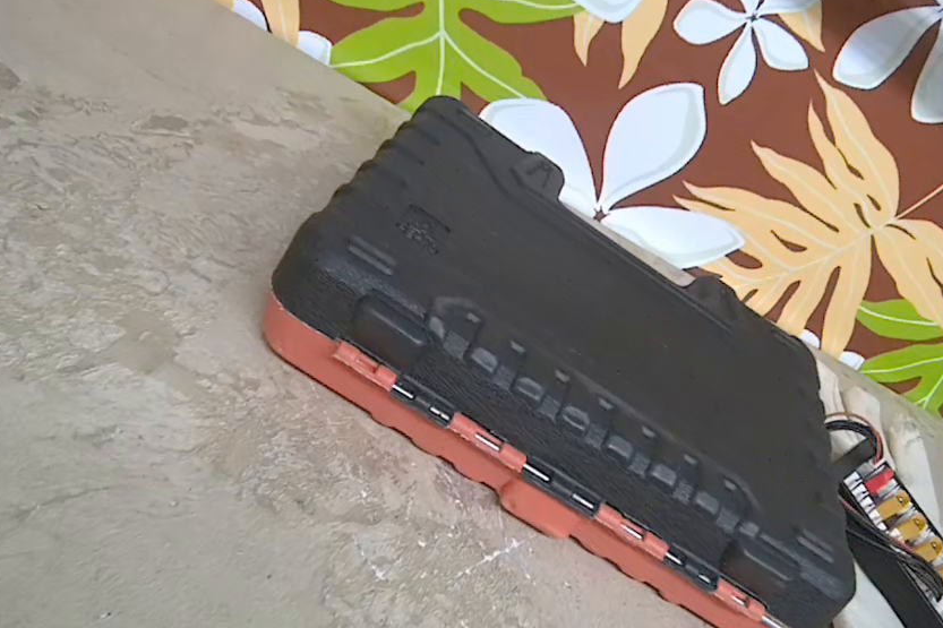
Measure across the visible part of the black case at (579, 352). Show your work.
Physical span ≈ 25.5 cm
Endpoints: (341, 187), (845, 537)
Apparent span = sqrt((845 - 341)^2 + (537 - 187)^2) = 614 px
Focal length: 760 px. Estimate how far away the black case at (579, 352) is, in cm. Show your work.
Depth = focal length * physical span / apparent span = 760 * 25.5 / 614 = 31.6 cm
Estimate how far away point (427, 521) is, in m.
0.30
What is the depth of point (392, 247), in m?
0.30
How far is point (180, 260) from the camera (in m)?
0.32
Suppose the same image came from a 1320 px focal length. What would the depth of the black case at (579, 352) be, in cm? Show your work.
Depth = focal length * physical span / apparent span = 1320 * 25.5 / 614 = 54.8 cm
